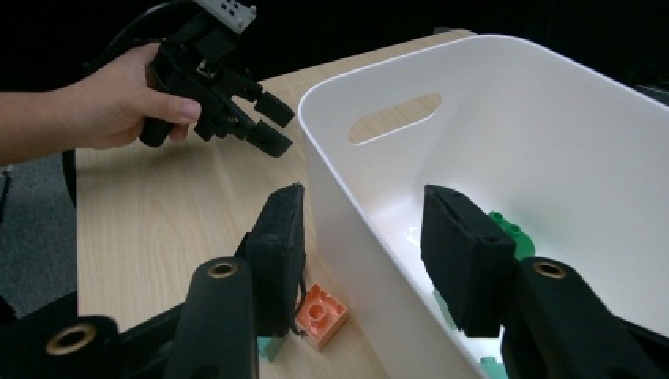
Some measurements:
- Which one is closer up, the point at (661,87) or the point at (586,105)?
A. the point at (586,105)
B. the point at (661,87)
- A.
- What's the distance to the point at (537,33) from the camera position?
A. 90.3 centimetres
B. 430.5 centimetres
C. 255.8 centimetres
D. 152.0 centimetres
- D.
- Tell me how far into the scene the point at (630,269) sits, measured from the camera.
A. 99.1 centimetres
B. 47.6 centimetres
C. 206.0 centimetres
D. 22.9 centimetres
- D.
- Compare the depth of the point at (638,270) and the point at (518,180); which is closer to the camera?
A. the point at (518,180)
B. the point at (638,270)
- B.
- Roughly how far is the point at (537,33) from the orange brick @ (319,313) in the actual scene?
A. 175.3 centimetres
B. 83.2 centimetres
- A.
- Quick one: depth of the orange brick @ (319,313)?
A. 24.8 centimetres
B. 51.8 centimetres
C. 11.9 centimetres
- A.
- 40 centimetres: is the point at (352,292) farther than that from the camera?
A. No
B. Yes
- A.
